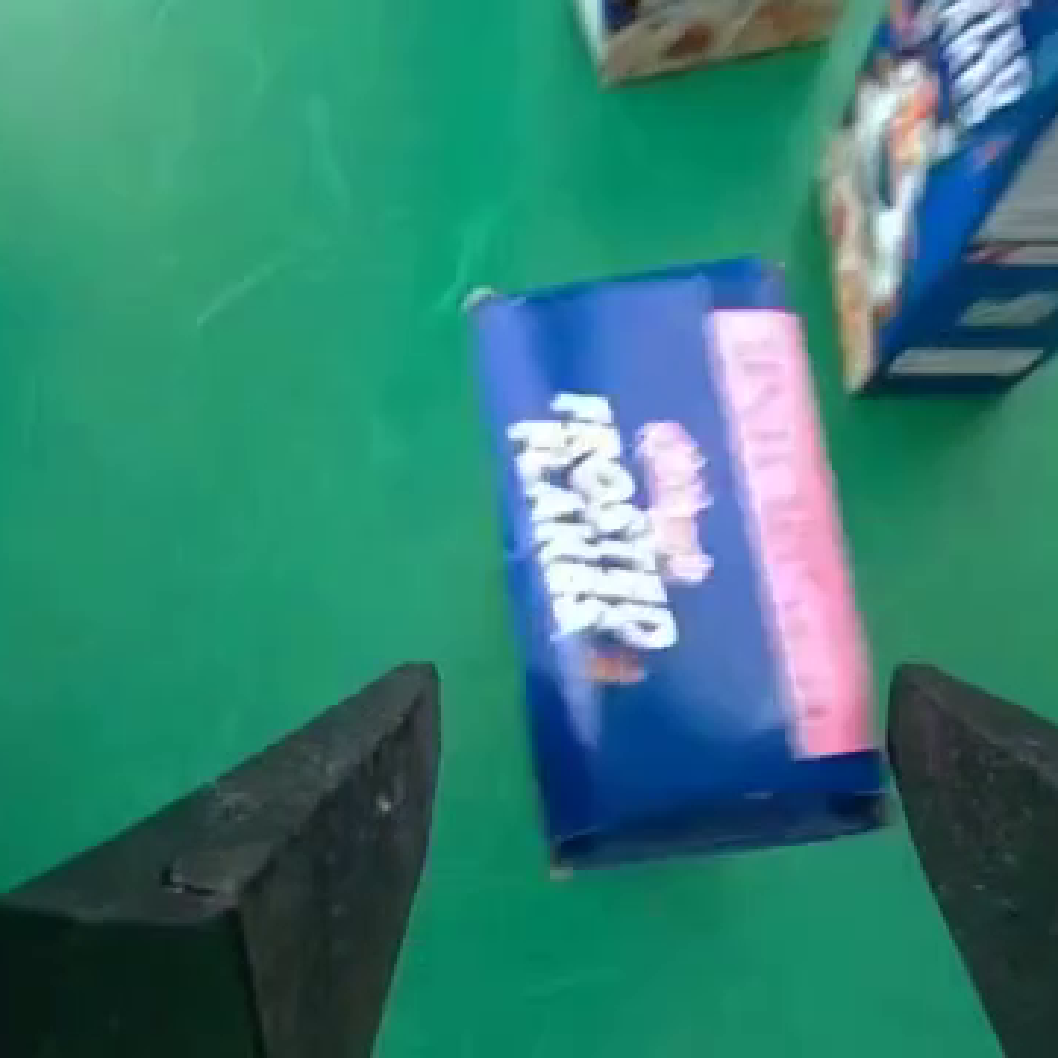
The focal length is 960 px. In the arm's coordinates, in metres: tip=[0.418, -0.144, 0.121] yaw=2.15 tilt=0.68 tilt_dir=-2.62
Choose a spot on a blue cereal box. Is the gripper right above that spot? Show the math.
Blue cereal box: pixel (677, 559)
Going straight down, the gripper lands at: (669, 703)
Error right in the picture: about 0.001 m
Error up in the picture: about 0.016 m
Picture right, in the arm's axes = (cos(yaw), sin(yaw)) = (cos(2.15), sin(2.15)) = (-0.547, 0.837)
Picture up, in the arm's axes = (-sin(yaw), cos(yaw)) = (-0.837, -0.547)
Move = error right * picture right + error up * picture up = 0.001 * (-0.547, 0.837) + 0.016 * (-0.837, -0.547) = (-0.014, -0.008) m
Goal = tip + move = (0.418, -0.144) + (-0.014, -0.008) = (0.404, -0.152) m
Length of the move = sqrt((-0.014)^2 + (-0.008)^2) = 0.016 m
Lined up (within 0.02 m)? 0.016 < 0.02, so yes
